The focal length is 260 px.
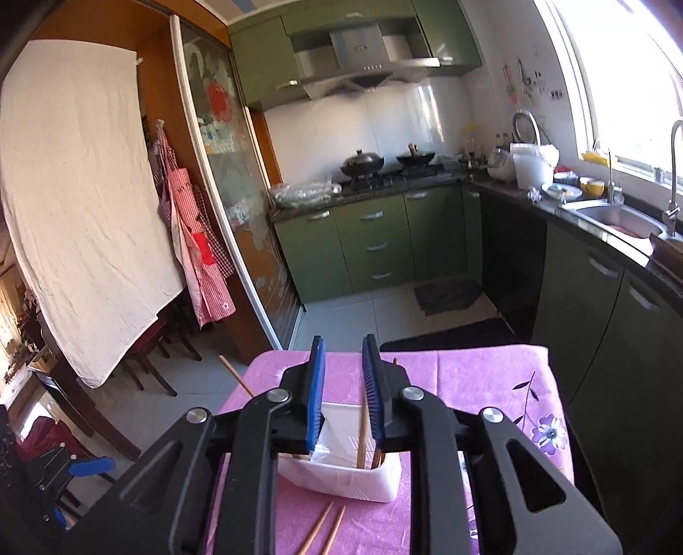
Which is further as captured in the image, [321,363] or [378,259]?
[378,259]

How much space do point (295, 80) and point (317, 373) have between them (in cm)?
190.1

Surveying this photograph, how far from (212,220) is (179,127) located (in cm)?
50.5

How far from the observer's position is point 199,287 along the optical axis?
1148 millimetres

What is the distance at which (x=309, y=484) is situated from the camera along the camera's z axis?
242 millimetres

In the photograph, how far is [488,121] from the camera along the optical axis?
151.6cm

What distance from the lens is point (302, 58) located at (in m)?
1.54

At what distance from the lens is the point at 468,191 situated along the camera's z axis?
55.45 inches

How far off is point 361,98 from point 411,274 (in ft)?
4.79

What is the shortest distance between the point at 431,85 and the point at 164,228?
2.21m

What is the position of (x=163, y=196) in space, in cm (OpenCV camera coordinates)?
(-86.4, -42.1, 103.4)

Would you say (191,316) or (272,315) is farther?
(191,316)

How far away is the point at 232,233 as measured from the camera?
3.814ft

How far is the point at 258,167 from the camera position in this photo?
1.68 meters

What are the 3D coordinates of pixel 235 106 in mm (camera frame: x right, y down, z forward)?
(-689, -1160, 1362)

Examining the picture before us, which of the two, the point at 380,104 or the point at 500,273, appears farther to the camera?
the point at 380,104

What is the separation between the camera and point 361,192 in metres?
1.64

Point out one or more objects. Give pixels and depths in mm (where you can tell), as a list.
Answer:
- holder (342, 474): 176 mm
- chopstick (363, 431)
- sink (615, 217)
